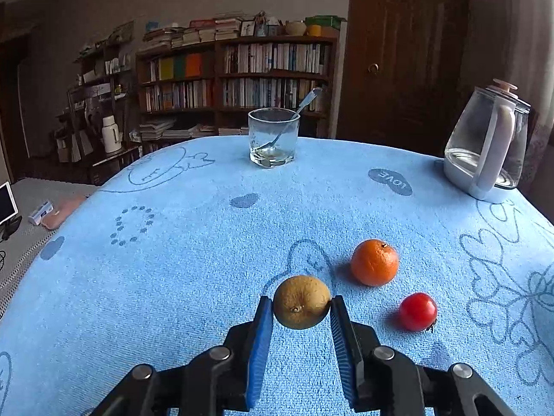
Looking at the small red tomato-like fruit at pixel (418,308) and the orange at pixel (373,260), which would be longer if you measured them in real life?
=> orange
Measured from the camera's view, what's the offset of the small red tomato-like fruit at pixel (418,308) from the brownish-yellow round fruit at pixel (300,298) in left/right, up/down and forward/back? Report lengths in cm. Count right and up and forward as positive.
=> (8.4, -2.3, 5.4)
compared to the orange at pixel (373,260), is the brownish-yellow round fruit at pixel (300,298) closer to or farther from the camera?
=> closer
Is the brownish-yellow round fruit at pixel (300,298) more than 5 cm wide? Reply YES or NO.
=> NO
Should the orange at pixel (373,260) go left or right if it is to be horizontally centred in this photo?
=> left
